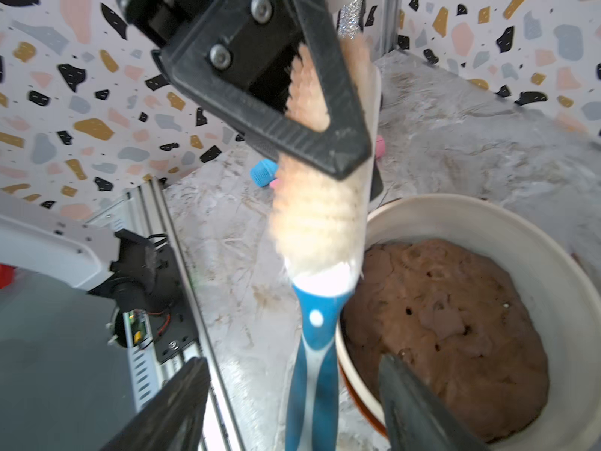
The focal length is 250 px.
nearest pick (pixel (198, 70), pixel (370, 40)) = Pixel (198, 70).
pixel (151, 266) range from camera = 37.4 centimetres.
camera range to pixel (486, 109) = 52.6 centimetres.
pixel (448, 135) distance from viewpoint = 51.2 centimetres.
